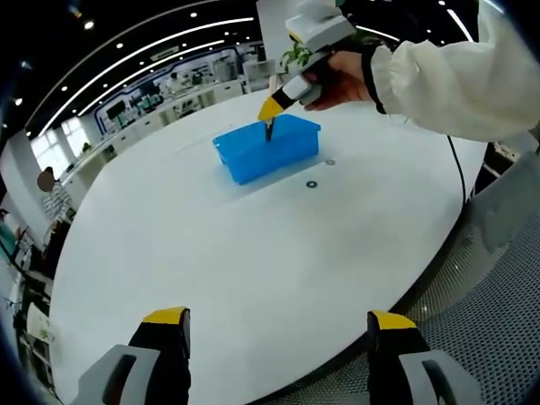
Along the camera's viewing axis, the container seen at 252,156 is 27.7 centimetres out.
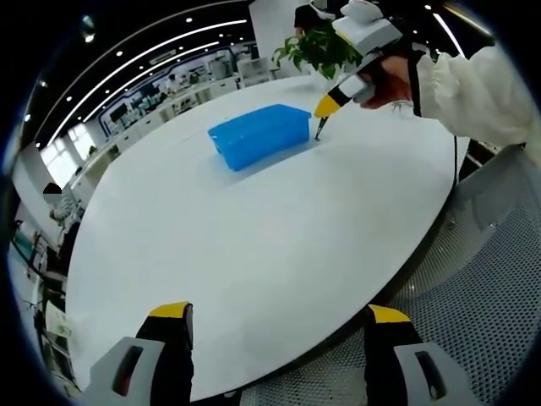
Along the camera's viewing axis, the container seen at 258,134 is 24.8 centimetres out.
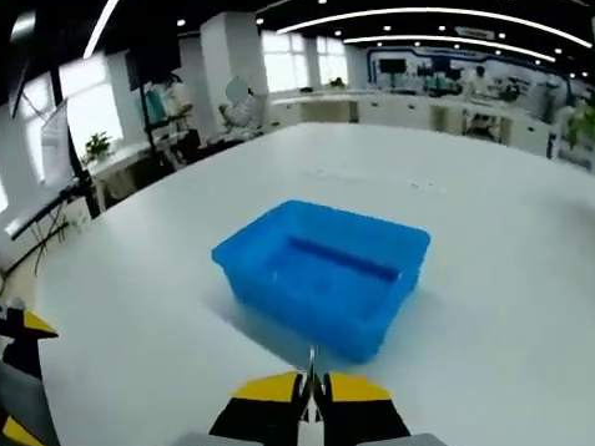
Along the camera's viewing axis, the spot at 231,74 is 354.9 centimetres out.
